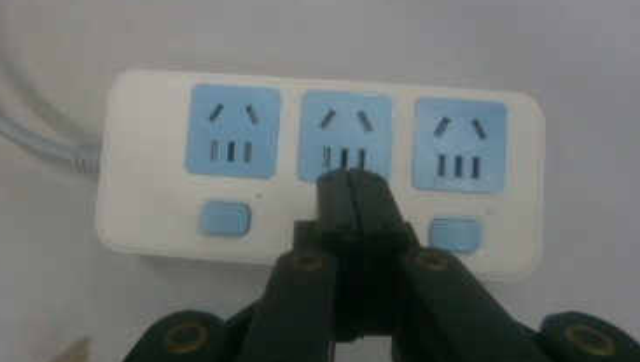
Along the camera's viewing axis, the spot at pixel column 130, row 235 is 5.5 in out.
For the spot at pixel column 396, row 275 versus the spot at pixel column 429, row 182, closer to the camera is the spot at pixel column 396, row 275.
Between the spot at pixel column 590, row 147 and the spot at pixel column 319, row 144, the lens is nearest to the spot at pixel column 319, row 144.
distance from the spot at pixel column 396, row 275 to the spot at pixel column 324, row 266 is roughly 0.6 in
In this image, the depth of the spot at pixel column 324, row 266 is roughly 2.8 in.
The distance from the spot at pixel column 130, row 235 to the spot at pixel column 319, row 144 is 3.1 in.
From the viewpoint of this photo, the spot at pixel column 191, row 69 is 6.8 in away.
